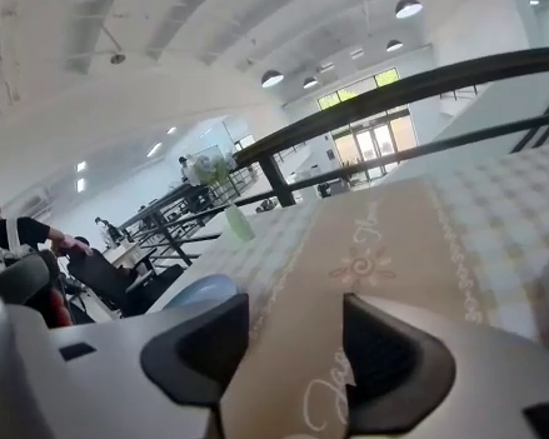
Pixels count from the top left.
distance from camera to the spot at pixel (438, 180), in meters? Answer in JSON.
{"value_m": 0.377}
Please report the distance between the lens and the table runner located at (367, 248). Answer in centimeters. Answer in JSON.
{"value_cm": 34.1}
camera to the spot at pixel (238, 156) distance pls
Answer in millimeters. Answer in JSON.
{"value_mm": 809}
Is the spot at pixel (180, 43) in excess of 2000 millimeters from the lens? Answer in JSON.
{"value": true}
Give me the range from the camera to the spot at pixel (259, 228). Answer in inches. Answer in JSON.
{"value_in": 26.8}
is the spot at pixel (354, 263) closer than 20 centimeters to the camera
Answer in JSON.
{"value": false}
